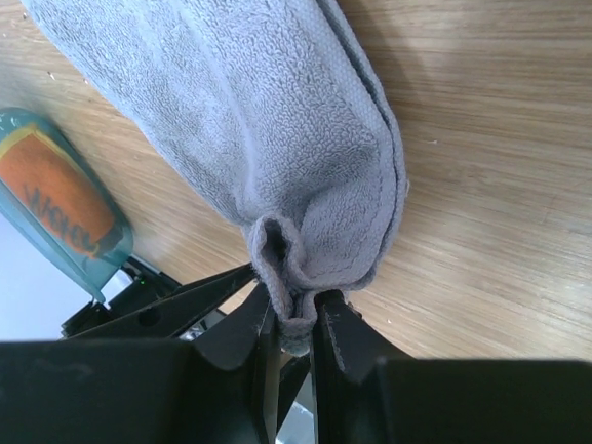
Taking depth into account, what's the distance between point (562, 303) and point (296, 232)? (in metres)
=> roughly 0.095 metres
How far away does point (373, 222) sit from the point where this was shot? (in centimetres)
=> roughly 14.1 centimetres
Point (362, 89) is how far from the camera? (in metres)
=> roughly 0.125 metres
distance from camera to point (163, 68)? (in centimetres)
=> roughly 18.4 centimetres
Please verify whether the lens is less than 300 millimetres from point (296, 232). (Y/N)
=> Y
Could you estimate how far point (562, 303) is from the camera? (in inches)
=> roughly 5.3 inches
